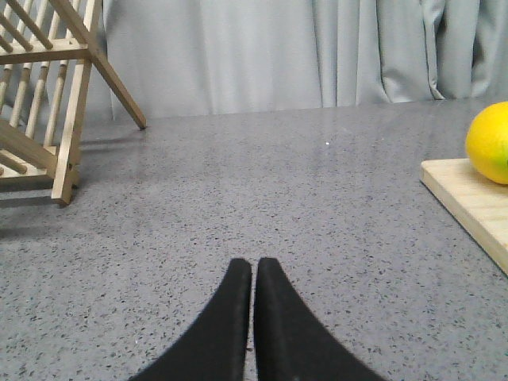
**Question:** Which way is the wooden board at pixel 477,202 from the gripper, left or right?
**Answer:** That's right.

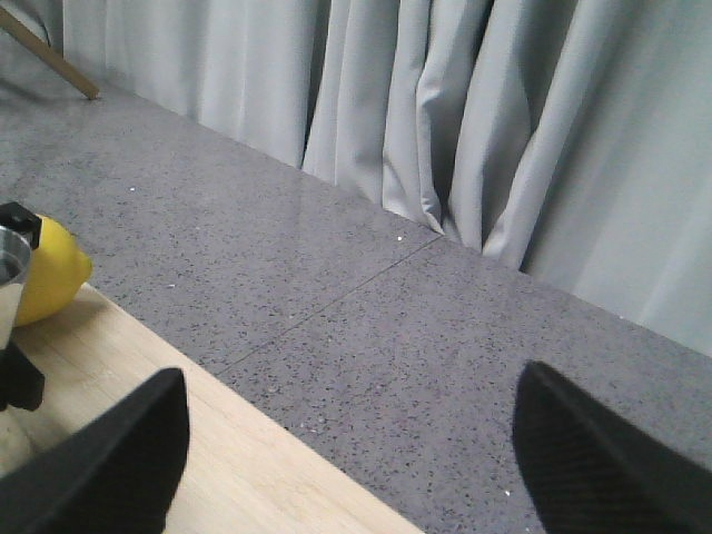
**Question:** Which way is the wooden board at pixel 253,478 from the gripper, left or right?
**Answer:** That's left.

